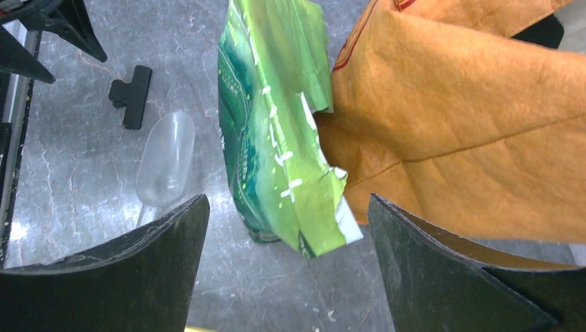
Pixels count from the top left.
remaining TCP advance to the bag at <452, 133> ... 7.9 cm
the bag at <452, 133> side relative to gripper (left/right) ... right
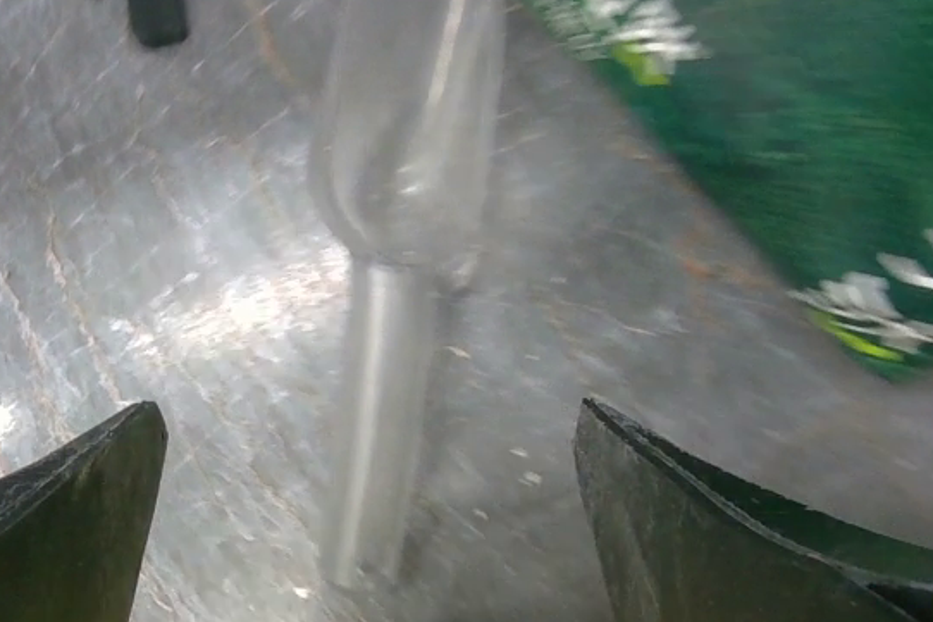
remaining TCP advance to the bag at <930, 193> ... 4.4 cm
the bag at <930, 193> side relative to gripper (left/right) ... right
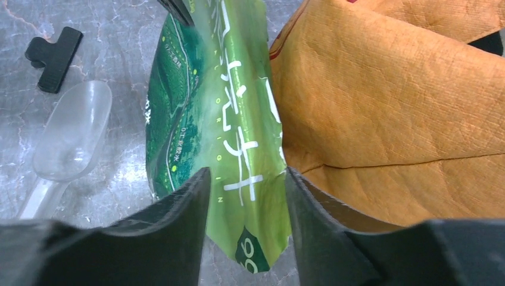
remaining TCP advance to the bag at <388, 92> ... 3.7 cm
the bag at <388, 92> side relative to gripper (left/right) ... right
